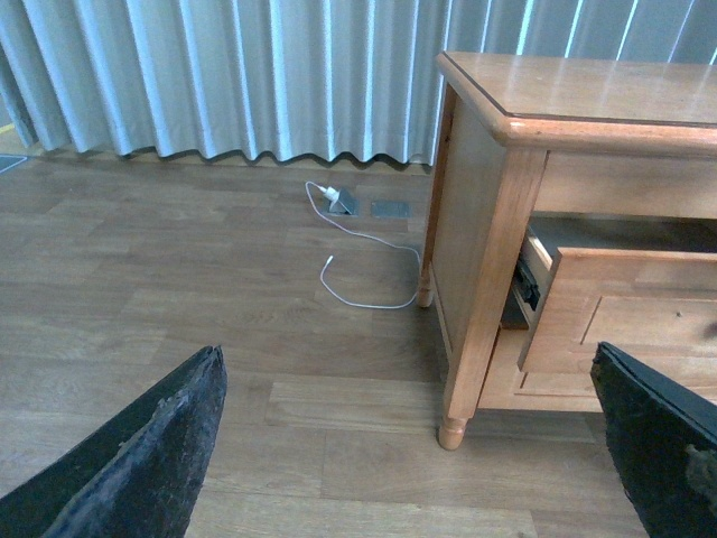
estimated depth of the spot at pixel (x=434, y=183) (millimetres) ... 819
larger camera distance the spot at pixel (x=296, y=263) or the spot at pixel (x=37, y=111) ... spot at pixel (x=37, y=111)
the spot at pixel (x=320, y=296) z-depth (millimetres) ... 1039
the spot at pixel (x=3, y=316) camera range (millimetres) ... 939
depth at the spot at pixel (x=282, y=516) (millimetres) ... 609
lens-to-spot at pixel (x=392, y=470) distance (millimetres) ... 671
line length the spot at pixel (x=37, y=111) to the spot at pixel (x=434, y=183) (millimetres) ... 1613
